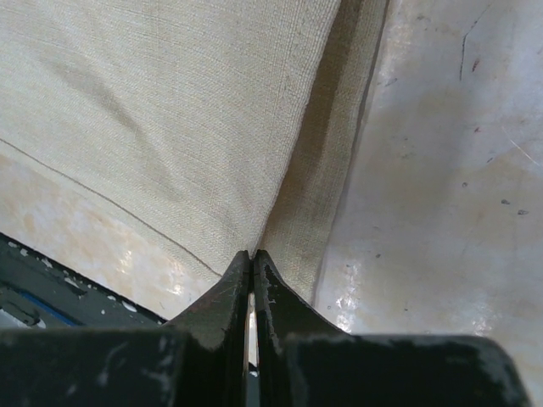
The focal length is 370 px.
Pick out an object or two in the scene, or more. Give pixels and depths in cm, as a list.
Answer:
- cloth (158, 102): 16.5 cm

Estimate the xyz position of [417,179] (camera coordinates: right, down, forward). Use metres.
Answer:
(0.049, -0.008, 0.125)

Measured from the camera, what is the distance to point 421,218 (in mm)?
131

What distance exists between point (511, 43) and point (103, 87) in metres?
0.168

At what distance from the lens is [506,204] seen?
11.5 cm

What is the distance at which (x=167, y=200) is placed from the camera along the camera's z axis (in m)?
0.191

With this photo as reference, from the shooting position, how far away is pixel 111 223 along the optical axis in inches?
8.95

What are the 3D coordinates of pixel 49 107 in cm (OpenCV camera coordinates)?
(-12.8, -5.5, 20.7)

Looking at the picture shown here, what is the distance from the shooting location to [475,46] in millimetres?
101

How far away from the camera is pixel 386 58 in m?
0.113

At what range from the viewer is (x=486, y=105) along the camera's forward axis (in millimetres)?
106

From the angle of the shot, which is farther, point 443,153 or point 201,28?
point 201,28

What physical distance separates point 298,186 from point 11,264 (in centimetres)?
32.2

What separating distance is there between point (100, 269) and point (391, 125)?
226 mm

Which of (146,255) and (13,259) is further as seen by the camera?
(13,259)

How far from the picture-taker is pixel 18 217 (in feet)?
0.946

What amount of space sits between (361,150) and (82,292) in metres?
0.257
